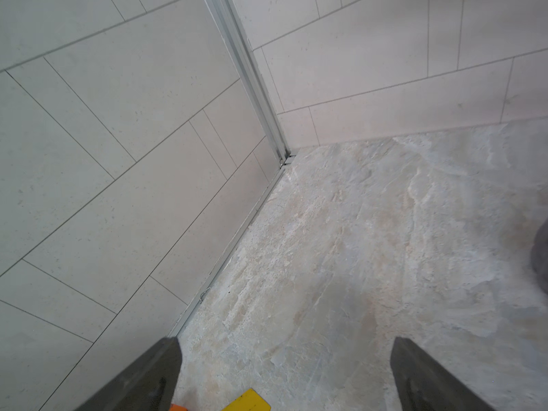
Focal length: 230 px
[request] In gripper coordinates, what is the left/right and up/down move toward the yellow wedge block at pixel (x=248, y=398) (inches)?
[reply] 1.4 inches to the left; 5.9 inches down.
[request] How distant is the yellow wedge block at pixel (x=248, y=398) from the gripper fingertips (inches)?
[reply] About 6.4 inches.
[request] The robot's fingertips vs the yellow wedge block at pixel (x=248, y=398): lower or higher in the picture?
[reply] Higher.
